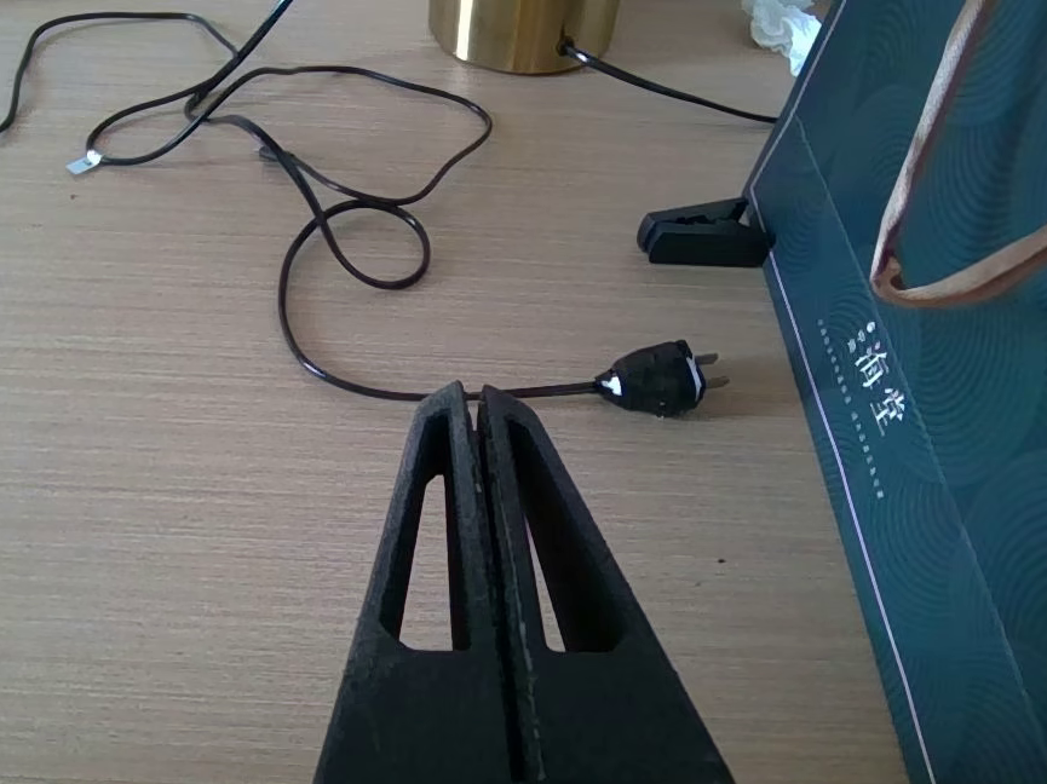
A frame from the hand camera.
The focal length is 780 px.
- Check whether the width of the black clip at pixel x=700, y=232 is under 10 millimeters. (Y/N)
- N
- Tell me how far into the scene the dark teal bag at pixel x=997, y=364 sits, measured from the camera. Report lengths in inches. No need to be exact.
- Somewhere near 10 inches.
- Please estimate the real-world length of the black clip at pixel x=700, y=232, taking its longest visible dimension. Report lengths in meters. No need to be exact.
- Roughly 0.07 meters.
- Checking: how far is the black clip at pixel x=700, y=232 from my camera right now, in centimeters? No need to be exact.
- It's about 42 centimeters away.
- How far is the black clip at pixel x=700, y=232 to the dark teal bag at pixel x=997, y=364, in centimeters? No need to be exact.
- About 19 centimeters.
